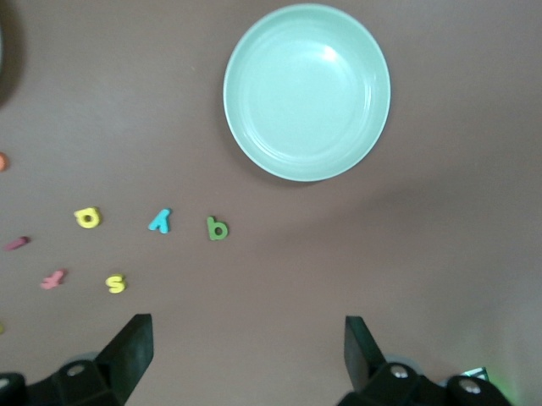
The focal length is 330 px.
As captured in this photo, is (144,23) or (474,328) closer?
(144,23)

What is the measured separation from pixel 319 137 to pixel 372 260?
0.627 ft

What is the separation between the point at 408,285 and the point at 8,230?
55.1 centimetres

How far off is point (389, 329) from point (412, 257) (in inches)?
4.67

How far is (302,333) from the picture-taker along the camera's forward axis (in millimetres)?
485

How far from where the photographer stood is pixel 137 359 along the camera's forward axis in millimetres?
134

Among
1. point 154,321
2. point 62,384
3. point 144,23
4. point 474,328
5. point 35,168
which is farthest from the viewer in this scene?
point 474,328

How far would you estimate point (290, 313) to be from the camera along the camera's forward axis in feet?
1.56

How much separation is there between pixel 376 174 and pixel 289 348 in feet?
0.94

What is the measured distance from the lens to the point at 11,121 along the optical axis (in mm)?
391

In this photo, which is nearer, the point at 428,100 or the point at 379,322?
the point at 428,100

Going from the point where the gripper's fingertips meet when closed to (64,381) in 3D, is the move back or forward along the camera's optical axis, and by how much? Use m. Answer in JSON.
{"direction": "back", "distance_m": 0.064}

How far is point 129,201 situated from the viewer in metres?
0.42

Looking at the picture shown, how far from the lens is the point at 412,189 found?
44.4 cm

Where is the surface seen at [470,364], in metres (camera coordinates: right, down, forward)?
(0.315, 0.256, 0.518)

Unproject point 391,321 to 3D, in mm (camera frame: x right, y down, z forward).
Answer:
(178, 177, 491)

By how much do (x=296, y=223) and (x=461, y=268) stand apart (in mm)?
256

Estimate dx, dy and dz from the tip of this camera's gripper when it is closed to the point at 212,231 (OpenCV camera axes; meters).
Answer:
(-0.070, -0.024, 0.270)

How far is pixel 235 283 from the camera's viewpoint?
45.9cm

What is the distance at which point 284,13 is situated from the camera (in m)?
0.36

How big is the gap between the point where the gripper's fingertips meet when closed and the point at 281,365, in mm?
381

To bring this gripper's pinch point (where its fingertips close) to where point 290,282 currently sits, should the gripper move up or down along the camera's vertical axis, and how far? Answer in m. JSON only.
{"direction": "down", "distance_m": 0.050}

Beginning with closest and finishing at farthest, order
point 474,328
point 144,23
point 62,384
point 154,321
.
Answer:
point 62,384 < point 144,23 < point 154,321 < point 474,328

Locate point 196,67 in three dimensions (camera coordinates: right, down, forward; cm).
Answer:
(-9.1, -16.5, 39.1)

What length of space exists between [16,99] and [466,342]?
0.71 metres

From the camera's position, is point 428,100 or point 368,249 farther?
point 368,249

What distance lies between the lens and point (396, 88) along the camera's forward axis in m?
0.41
